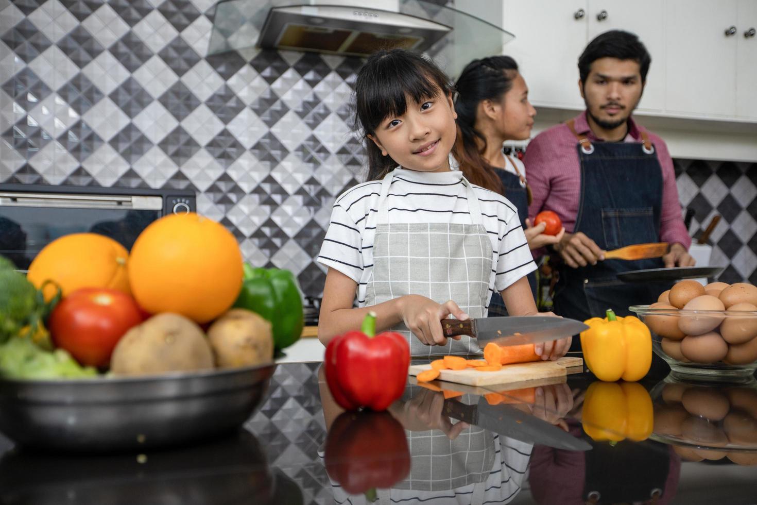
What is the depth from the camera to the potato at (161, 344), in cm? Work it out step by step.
Opposite edges: (110, 359), (212, 352)
Physical span across the view ≈ 6.7 cm
Span in pixels = √((212 - 110)² + (359 - 352)²) = 102 px
Focal length ≈ 650 px
Distance from the camera = focal length × physical span / span in pixels = 650 × 6.7 / 102 = 42.7 cm
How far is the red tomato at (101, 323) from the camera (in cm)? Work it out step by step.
Opposite edges: (130, 295), (79, 363)
Physical span across the view ≈ 5.8 cm
Span in pixels = √((130 - 79)² + (363 - 295)²) = 85 px
Distance from the camera = focal length × physical span / span in pixels = 650 × 5.8 / 85 = 44.4 cm
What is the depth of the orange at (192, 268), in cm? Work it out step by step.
Opposite edges: (127, 268), (243, 268)
Physical span across the view ≈ 8.3 cm
Span in pixels = 243 - 127 = 116 px
Distance from the camera = focal length × physical span / span in pixels = 650 × 8.3 / 116 = 46.5 cm
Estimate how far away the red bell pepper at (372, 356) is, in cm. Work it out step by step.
Opposite edges: (370, 313), (371, 410)
Physical span across the view ≈ 9.3 cm
Span in pixels = √((371 - 370)² + (410 - 313)²) = 97 px
Distance from the camera = focal length × physical span / span in pixels = 650 × 9.3 / 97 = 62.3 cm
